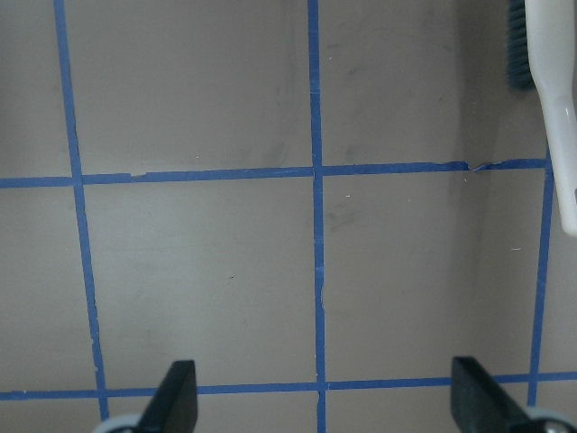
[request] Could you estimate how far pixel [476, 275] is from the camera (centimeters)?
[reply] about 44.7 centimetres
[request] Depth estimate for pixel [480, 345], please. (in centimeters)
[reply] about 46.0 centimetres
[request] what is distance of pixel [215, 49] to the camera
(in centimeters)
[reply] about 40.6 centimetres
